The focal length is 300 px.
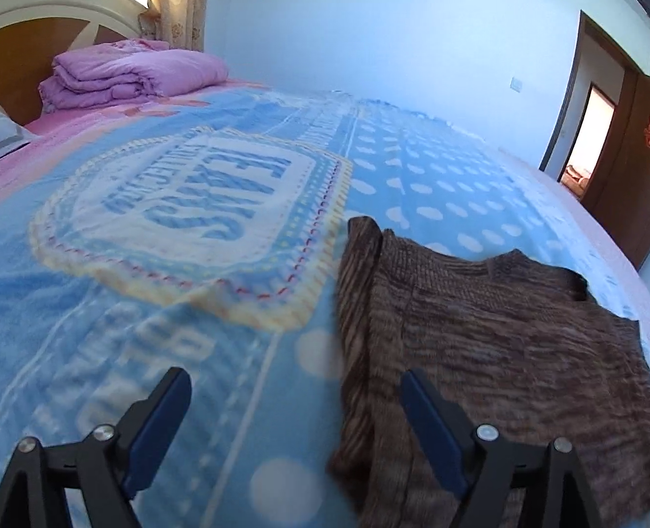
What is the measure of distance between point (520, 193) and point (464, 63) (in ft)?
5.511

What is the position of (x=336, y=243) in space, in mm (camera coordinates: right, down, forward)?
(9, -15, 229)

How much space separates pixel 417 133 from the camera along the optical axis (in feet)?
2.223

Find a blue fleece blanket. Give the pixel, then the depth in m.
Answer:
(104, 328), 0.126 m

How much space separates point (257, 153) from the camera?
1.114ft

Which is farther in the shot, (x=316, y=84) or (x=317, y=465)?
(x=316, y=84)

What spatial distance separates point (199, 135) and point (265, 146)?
0.347 ft

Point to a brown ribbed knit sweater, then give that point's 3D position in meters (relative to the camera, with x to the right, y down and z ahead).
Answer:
[497,328], at (0.128, 0.043, 0.190)

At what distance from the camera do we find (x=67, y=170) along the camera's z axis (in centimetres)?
25.3

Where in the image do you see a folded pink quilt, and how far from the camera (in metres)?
[135,73], 0.532 metres

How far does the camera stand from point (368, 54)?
1.621 metres

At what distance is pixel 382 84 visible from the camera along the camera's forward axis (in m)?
1.734

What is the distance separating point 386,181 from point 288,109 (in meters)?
0.357

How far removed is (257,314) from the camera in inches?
6.25

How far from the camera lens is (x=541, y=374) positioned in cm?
16.1

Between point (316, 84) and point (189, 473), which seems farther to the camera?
point (316, 84)

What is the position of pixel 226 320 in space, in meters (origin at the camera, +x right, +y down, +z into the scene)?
(-0.052, 0.030, 0.151)

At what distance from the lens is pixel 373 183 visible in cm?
33.8

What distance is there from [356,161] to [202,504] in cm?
39.0

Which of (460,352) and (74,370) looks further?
(460,352)
